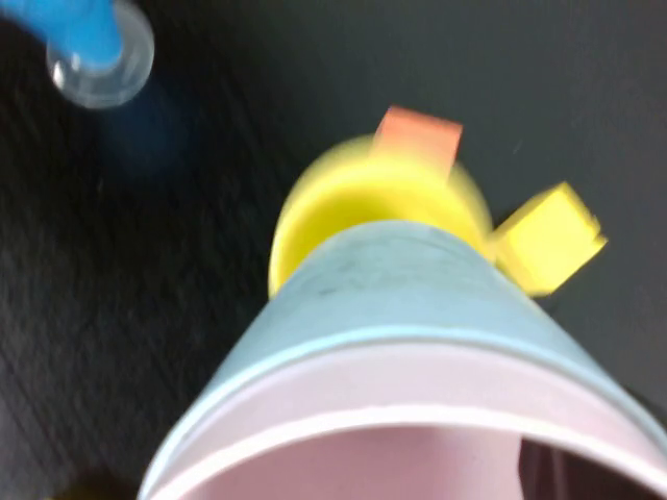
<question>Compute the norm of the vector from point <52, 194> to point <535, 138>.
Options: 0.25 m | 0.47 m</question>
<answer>0.25 m</answer>
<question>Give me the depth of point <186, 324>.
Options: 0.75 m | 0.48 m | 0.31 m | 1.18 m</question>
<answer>0.31 m</answer>
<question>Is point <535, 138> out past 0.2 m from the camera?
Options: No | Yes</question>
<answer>Yes</answer>
